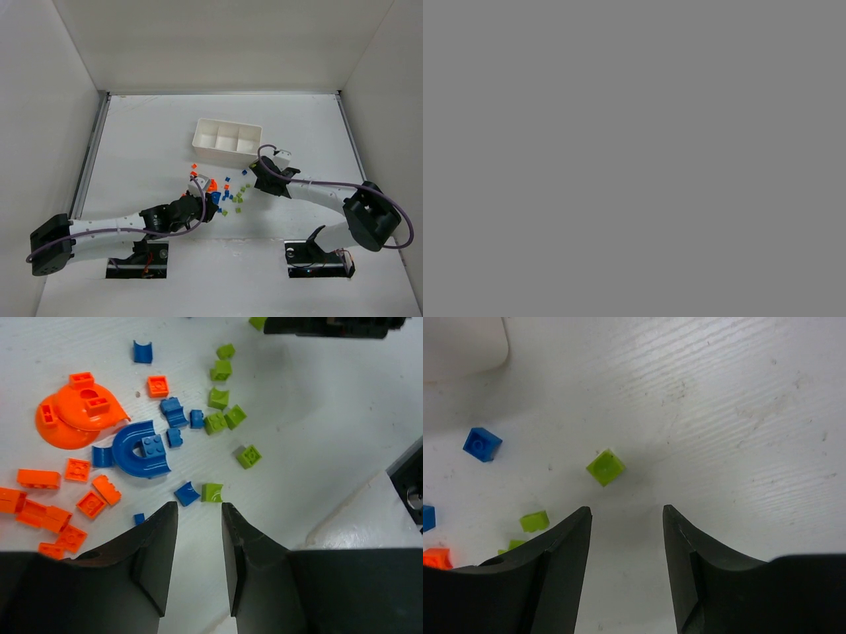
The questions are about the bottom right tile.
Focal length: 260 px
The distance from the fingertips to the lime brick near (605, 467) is 3.0cm.
